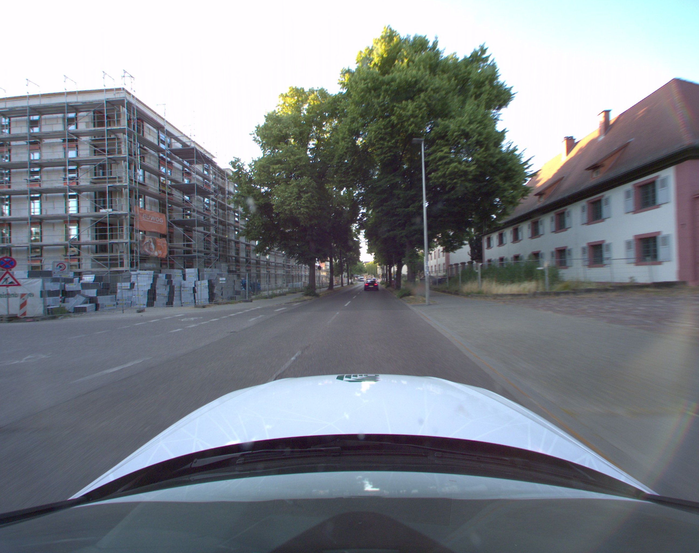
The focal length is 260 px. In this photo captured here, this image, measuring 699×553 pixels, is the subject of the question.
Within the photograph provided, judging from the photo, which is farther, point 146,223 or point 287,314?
point 146,223

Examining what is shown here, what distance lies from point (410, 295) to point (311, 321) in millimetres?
10398

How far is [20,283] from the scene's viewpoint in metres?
12.2

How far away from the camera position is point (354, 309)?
1257cm

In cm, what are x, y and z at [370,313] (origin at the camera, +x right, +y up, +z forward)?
(67, -157, 1097)

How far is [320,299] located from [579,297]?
1591 cm

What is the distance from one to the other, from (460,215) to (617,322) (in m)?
13.2

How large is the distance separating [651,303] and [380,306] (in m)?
10.2

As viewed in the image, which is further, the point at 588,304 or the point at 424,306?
the point at 424,306

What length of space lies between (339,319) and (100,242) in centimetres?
2038

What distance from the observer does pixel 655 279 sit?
1403cm

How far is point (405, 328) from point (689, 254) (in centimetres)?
1554

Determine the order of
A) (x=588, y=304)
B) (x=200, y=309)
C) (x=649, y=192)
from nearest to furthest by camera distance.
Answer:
1. (x=588, y=304)
2. (x=200, y=309)
3. (x=649, y=192)

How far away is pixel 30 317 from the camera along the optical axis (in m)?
12.8

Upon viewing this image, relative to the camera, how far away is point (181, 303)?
20.0m

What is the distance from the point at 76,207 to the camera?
20.2 metres

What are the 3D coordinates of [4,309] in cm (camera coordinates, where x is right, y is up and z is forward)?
(-1647, -162, 1231)

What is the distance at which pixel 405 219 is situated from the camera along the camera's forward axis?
58.2ft

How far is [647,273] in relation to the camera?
14.5 metres

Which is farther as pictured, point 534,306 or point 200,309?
point 200,309

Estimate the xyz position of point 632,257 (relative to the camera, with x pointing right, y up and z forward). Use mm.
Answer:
(16144, 997, 15198)

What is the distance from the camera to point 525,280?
15.6 meters

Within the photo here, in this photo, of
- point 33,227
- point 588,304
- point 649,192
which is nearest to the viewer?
point 588,304
